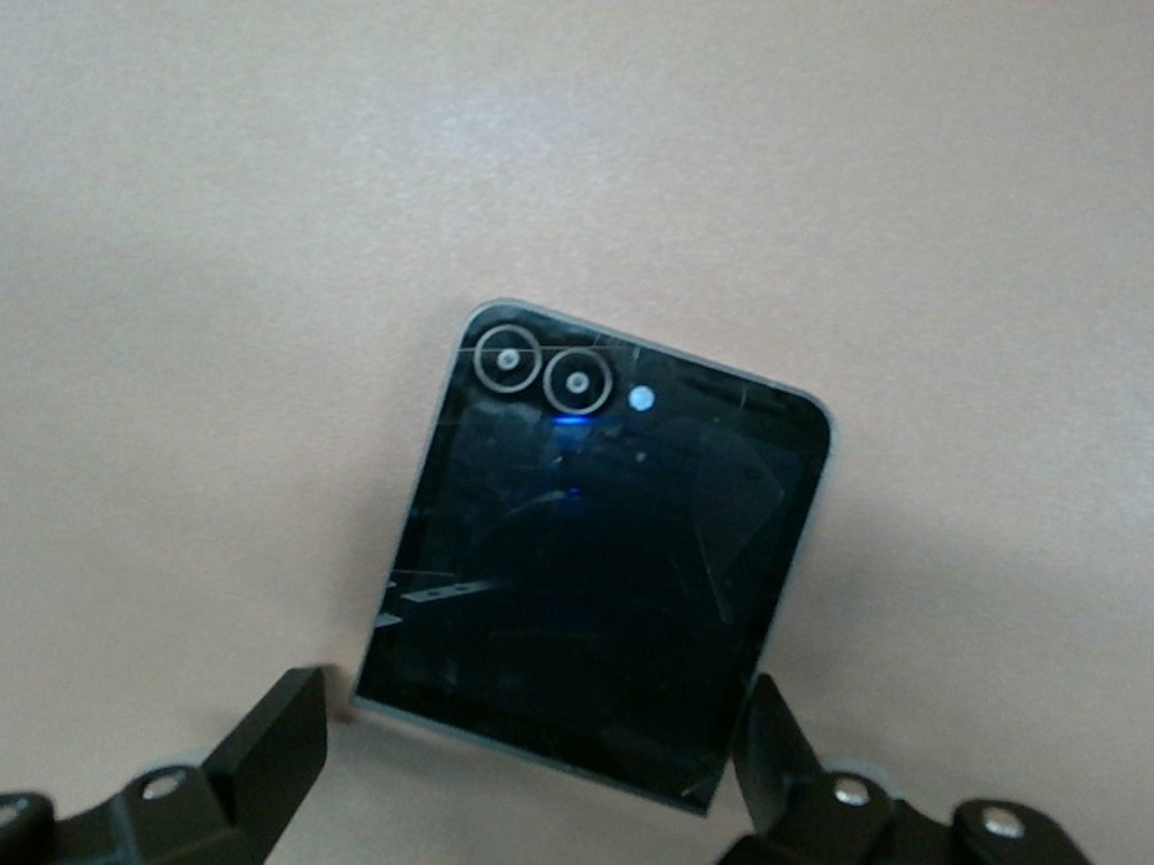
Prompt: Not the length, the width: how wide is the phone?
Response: 74 millimetres

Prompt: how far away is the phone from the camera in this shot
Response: 136 millimetres

